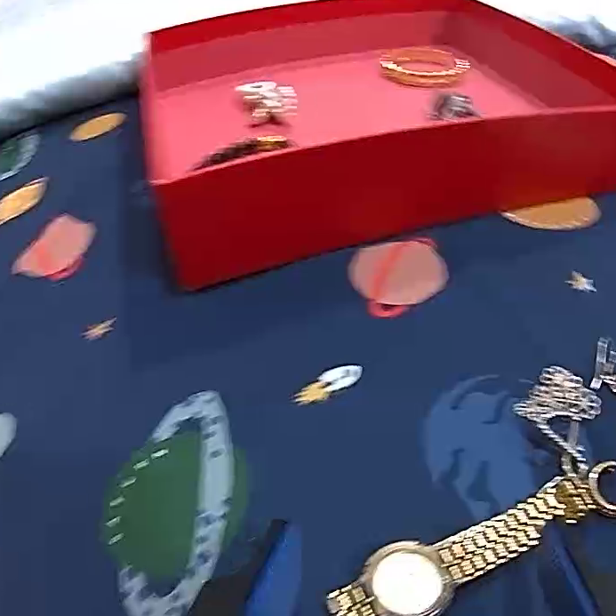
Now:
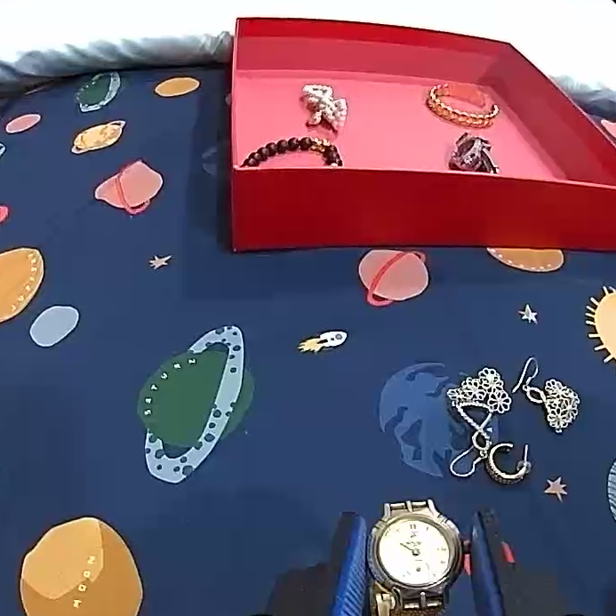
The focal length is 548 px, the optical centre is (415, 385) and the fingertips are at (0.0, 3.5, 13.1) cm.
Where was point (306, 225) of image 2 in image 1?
[269, 236]
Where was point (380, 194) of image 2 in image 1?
[353, 173]
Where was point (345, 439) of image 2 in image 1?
[390, 512]
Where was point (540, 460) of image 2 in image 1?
out of view
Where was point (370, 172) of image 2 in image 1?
[331, 146]
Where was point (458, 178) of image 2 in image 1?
[444, 131]
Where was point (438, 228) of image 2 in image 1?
[438, 202]
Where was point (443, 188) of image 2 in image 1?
[429, 149]
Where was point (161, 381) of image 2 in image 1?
[126, 490]
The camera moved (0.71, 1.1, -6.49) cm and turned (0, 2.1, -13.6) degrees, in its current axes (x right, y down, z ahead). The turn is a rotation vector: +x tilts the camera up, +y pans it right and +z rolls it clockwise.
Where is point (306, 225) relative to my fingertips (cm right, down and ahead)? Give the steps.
In image 1: (269, 236)
Lens distortion: small
Without the rotation = (269, 236) rotated by (0, -2.1, 13.6) degrees = (287, 202)
Parallax in y = 202 − 225 = -23 px
Pixels from centre = 202 − 385 = -183 px
Depth = (focal length × move down − pixels from centre × move ahead) / parallax = (548 × 1.1 − (-183) × (-6.49)) / (-23) = (602.8 − 1187.67) / (-23) = -584.87 / (-23) = 25.4 cm
Right of the camera ≈ -5.3 cm
Down from the camera ≈ -7.8 cm
Offset = (right, down, depth) − fingertips = (-5.3, -7.8, 25.4) − (0.0, 3.5, 13.1) = (-5.3, -11.3, 12.3) cm
Would closing now pinch that exact spot? no
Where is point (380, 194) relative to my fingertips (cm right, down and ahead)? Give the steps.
In image 1: (353, 173)
Lens distortion: noticeable, but triangulation still works here
Without the rotation = (353, 173) rotated by (0, -2.1, 13.6) degrees = (385, 161)
Parallax in y = 161 − 194 = -33 px
Pixels from centre = 161 − 385 = -224 px
Depth = (focal length × move down − pixels from centre × move ahead) / parallax = (548 × 1.1 − (-224) × (-6.49)) / (-33) = (602.8 − 1453.76) / (-33) = -850.96 / (-33) = 25.8 cm
Right of the camera ≈ -1.7 cm
Down from the camera ≈ -9.4 cm
Offset = (right, down, depth) − fingertips = (-1.7, -9.4, 25.8) − (0.0, 3.5, 13.1) = (-1.7, -12.9, 12.7) cm
Would closing now pinch that exact spot? no
